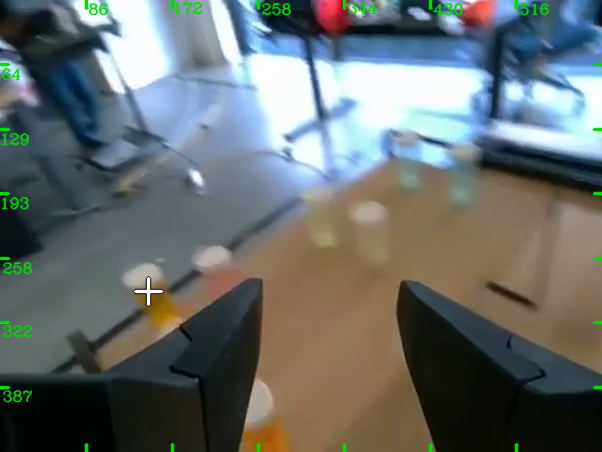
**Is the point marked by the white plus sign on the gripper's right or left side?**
left

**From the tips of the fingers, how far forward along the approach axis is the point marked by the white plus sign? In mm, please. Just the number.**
190

